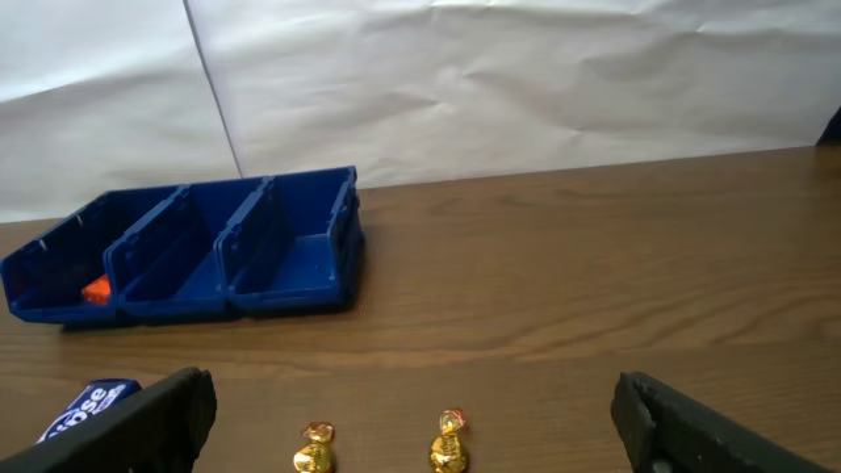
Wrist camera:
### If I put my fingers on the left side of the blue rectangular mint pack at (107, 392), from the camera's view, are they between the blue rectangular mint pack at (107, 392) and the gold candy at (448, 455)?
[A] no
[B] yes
A

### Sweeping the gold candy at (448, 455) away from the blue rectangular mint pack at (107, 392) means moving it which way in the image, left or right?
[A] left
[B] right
B

